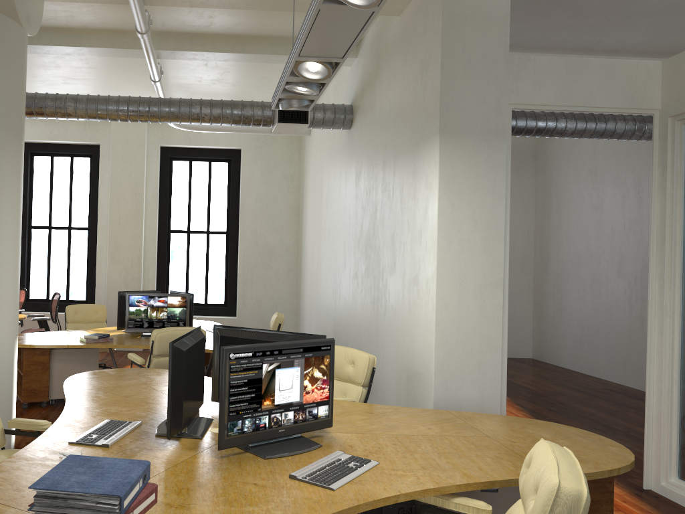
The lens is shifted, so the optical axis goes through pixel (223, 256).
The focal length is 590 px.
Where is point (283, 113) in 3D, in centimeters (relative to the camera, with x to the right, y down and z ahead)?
(73, -176, 726)

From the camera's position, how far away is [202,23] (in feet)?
22.3

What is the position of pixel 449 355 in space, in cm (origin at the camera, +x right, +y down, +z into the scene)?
(177, 77, 465)

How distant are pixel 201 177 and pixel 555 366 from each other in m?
11.8

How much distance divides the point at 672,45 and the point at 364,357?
19.0 feet

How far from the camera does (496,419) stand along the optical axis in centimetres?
384

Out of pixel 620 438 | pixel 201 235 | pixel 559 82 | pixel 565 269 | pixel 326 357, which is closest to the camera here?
pixel 326 357

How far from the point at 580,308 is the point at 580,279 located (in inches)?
19.5

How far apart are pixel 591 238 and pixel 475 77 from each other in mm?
6880

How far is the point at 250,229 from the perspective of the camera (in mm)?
11546

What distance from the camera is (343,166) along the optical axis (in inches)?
312

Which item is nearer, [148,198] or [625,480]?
[625,480]

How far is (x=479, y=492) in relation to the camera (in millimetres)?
3105

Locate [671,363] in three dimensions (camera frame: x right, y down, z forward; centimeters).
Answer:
(346, 82, 458)

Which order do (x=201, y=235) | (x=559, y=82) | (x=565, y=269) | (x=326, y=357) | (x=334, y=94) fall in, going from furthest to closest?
1. (x=201, y=235)
2. (x=565, y=269)
3. (x=334, y=94)
4. (x=559, y=82)
5. (x=326, y=357)

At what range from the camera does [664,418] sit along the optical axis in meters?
4.62

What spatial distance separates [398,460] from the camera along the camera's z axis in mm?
2967

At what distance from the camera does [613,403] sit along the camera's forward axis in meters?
7.79

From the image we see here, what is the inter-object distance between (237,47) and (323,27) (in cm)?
460

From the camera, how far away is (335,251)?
8261 millimetres

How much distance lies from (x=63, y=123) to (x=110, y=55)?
4272 mm

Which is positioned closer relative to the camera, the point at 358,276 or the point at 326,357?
the point at 326,357

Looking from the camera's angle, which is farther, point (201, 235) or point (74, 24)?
point (201, 235)
